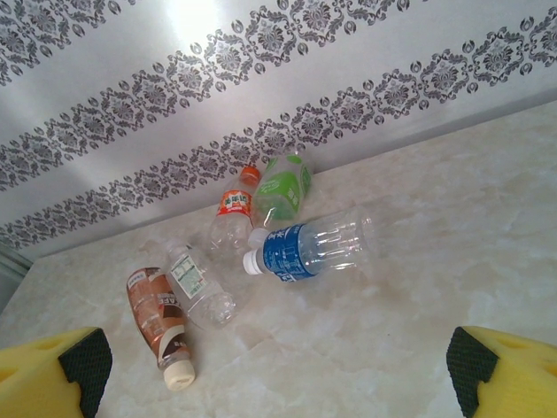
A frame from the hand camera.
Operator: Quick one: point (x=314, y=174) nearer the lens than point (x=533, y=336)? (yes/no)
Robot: No
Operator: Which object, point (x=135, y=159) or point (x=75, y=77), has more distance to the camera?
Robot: Point (x=135, y=159)
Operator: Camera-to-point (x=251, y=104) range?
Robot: 48 centimetres
